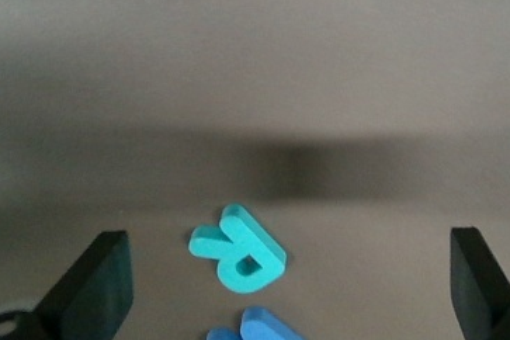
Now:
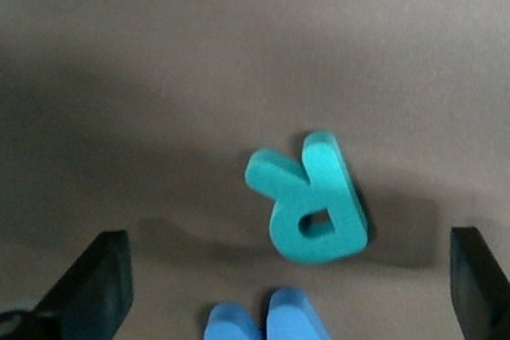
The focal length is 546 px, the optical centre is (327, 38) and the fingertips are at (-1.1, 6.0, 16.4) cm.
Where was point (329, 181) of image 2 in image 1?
[245, 238]
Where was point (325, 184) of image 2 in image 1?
[243, 240]
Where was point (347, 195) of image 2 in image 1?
[261, 244]
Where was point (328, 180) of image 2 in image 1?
[243, 237]
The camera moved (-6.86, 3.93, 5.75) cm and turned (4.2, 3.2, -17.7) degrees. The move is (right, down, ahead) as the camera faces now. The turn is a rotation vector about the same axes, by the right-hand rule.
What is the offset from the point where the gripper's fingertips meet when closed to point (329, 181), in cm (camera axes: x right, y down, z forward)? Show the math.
Same point in image 1: (245, 238)
Lens distortion: small
Corrected for the turn = (245, 238) rotated by (-4.2, -3.2, 17.7) degrees = (145, 246)
Shift in x = 145 - 329 = -184 px
Pixels from centre = 145 - 327 = -182 px
Depth = (focal length × move right - pixels from centre × move ahead) / shift = (546 × (-6.86) - (-182) × 5.75) / (-184) = (-3745.56 - (-1046.5)) / (-184) = -2699.06 / (-184) = 14.7 cm
Right of the camera = (x - centre x) × depth / focal length = (329 - 327) × 14.7 / 546 = 0.1 cm
Down from the camera = (y - centre y) × depth / focal length = (181 - 38) × 14.7 / 546 = 3.8 cm
From the fingertips = (right, down, depth) - fingertips = (0.1, 3.8, 14.7) - (-1.1, 6.0, 16.4) = (1.2, -2.2, -1.7) cm
Would closing now pinch that exact spot? no
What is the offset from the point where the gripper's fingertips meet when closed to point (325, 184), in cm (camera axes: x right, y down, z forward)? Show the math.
Same point in image 1: (243, 240)
Lens distortion: small
Corrected for the turn = (243, 240) rotated by (-4.2, -3.2, 17.7) degrees = (143, 247)
Shift in x = 143 - 325 = -182 px
Pixels from centre = 143 - 327 = -184 px
Depth = (focal length × move right - pixels from centre × move ahead) / shift = (546 × (-6.86) - (-184) × 5.75) / (-182) = (-3745.56 - (-1058)) / (-182) = -2687.56 / (-182) = 14.8 cm
Right of the camera = (x - centre x) × depth / focal length = (325 - 327) × 14.8 / 546 = -0.1 cm
Down from the camera = (y - centre y) × depth / focal length = (184 - 38) × 14.8 / 546 = 4.0 cm
From the fingertips = (right, down, depth) - fingertips = (-0.1, 4.0, 14.8) - (-1.1, 6.0, 16.4) = (1.0, -2.0, -1.6) cm
Would closing now pinch that exact spot? no
